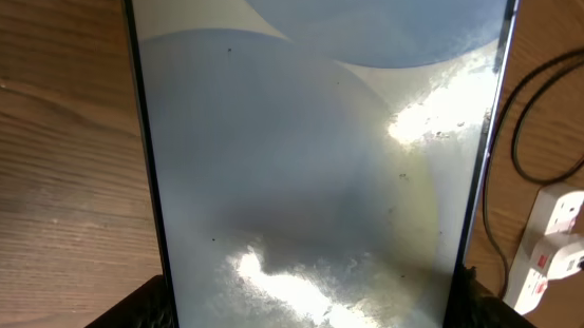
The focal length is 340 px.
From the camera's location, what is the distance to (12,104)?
0.196 metres

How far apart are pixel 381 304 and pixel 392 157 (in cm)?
4.0

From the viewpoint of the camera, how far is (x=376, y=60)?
69mm

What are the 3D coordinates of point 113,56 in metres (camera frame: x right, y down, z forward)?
(-0.105, -0.063, 0.204)

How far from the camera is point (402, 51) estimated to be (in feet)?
0.224

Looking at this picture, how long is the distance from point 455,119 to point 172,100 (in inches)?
2.38

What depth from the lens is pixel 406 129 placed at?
73mm

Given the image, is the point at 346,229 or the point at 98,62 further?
the point at 98,62

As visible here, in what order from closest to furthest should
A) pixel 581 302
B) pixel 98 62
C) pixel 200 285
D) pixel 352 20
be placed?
pixel 352 20 < pixel 200 285 < pixel 98 62 < pixel 581 302

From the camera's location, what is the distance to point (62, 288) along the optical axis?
9.75 inches

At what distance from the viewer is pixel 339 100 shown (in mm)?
72

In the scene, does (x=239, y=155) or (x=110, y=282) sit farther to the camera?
(x=110, y=282)

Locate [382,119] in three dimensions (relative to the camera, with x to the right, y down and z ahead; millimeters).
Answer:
(19, -9, 73)

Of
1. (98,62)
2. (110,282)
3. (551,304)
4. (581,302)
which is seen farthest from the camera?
(581,302)

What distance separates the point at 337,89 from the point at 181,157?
0.037 meters

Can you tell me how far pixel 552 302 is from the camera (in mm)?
569

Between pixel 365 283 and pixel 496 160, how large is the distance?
1.138 feet

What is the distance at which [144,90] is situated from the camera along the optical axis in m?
0.073

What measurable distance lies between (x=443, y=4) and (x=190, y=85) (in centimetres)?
5.2

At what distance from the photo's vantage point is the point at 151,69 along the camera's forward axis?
2.81 inches

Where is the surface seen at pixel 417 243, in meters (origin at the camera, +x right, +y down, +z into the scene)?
(0.031, 0.019, 0.082)
